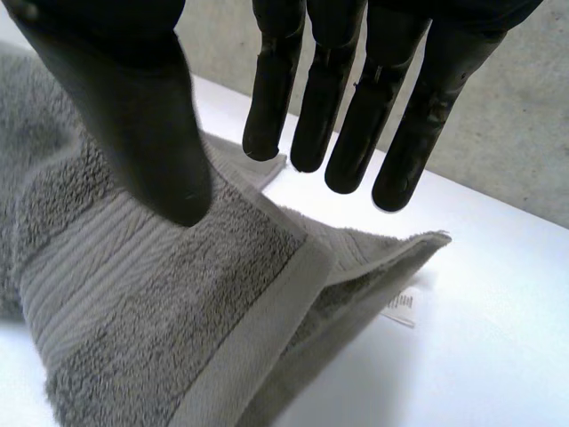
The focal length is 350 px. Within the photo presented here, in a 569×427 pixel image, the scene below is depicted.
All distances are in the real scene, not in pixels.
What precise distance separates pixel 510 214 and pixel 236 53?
2.009 ft

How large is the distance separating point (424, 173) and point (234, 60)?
18.50 inches

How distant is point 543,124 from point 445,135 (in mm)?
133

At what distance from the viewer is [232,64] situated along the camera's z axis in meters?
0.774

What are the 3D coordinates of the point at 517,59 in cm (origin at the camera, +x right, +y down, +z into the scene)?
(34.3, -21.9, 50.3)

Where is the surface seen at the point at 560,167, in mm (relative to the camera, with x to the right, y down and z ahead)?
(413, -63, 513)

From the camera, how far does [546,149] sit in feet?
1.690

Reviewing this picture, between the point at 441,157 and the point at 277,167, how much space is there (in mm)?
291

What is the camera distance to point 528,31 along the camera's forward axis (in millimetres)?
487

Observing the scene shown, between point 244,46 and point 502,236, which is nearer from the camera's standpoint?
point 502,236

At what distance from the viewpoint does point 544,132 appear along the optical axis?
1.676ft

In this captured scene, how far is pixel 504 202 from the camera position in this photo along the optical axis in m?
0.564

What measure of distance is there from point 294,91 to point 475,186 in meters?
0.382

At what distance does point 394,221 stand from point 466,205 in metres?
0.150

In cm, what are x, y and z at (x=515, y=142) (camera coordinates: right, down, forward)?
(36.0, -10.4, 53.4)

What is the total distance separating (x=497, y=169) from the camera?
558 mm

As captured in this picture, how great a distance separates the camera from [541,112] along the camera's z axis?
19.90 inches

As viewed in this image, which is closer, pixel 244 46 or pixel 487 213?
pixel 487 213

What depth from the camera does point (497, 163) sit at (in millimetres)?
555

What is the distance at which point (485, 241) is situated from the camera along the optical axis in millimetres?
444

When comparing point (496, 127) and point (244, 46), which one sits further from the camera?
point (244, 46)
